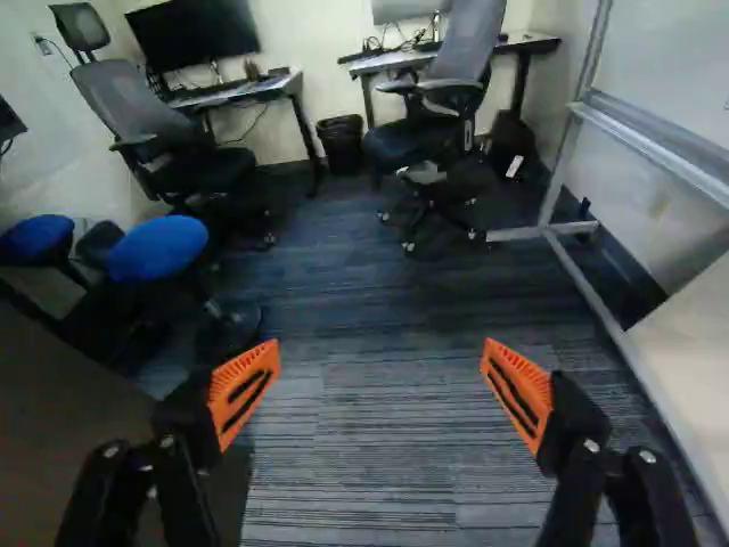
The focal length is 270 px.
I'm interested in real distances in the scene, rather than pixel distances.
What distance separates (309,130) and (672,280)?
245.7 cm

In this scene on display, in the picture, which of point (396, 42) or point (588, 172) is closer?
point (588, 172)

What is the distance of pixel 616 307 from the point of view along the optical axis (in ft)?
3.688

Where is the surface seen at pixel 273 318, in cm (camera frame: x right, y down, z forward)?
(-50.0, 16.3, 134.7)

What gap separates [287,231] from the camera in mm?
1876

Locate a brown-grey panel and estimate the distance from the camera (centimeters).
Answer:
[80, 422], 43.7 centimeters

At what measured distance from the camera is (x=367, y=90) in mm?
2002

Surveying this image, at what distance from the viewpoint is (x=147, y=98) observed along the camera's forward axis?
1.418 metres

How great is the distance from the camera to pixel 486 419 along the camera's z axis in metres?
0.906

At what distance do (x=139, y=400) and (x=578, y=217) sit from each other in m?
1.939

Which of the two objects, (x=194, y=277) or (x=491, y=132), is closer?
(x=194, y=277)

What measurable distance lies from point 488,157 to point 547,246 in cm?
112.1

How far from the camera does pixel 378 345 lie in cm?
116.0

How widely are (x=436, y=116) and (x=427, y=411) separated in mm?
1412

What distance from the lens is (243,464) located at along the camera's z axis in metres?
0.884

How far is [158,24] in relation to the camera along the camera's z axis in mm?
1674

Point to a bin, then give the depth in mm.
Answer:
(341, 143), 2199 mm

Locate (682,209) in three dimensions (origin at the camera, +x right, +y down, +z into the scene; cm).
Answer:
(106.4, -26.5, 90.4)
